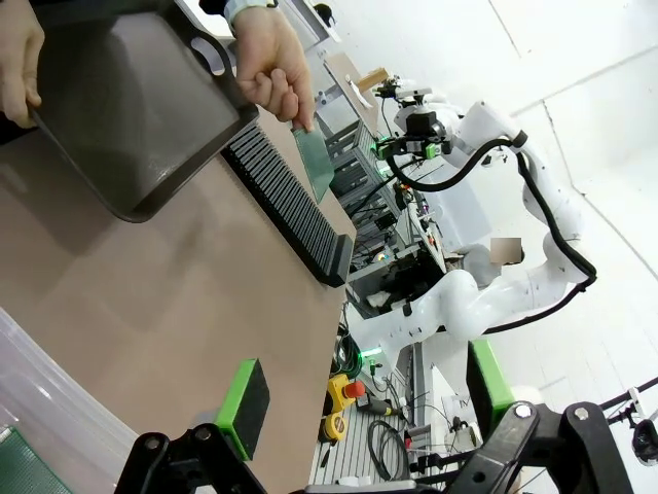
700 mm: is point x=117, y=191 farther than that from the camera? no
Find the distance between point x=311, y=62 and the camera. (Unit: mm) 3374 mm
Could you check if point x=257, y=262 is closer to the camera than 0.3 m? no
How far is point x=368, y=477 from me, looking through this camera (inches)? 33.0 in
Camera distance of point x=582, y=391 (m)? 2.355 m
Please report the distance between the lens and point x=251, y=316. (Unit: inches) 21.9 in
